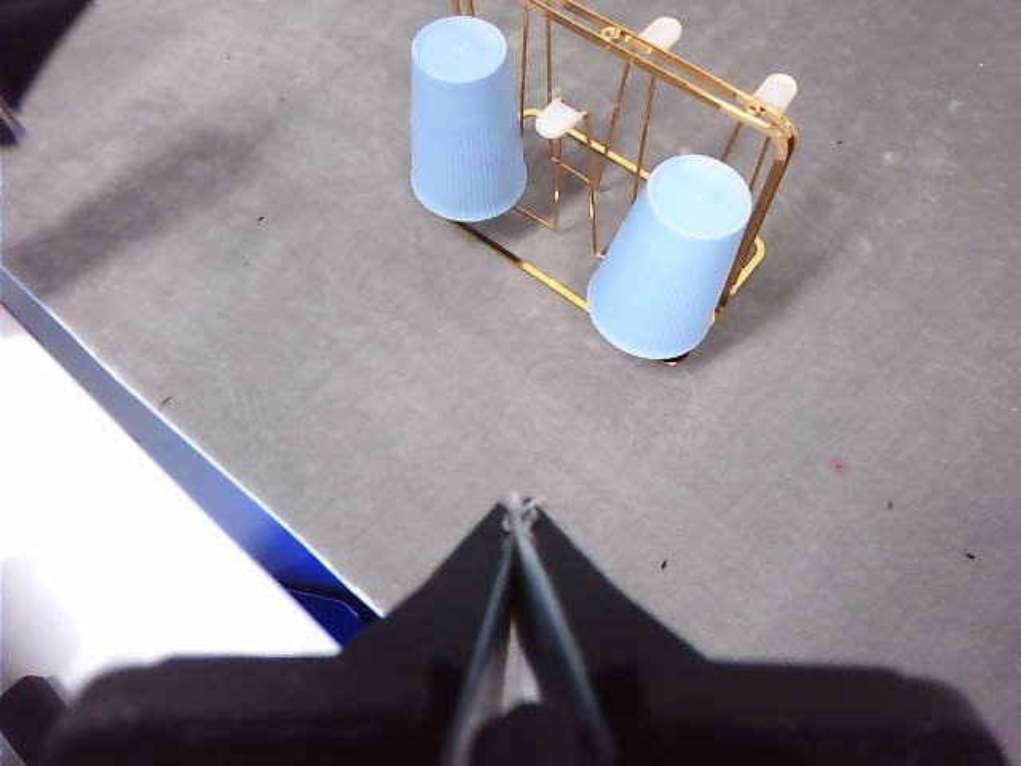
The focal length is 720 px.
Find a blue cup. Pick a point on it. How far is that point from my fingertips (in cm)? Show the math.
Where the fingertips would meet: at (522, 519), depth ≈ 13.4 cm
Blue cup: at (466, 134), depth ≈ 42.6 cm
Forward = object depth − fingertip depth = 42.6 − 13.4 = 29.2 cm
Right of the fingertips ≈ -3.3 cm
Down from the fingertips ≈ -17.1 cm
Distance = √(forward² + right² + down²) = √(29.2² + (-3.3)² + (-17.1)²) = 34.0 cm
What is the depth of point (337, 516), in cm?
45.4
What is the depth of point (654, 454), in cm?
47.0
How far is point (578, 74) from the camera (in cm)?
60.7
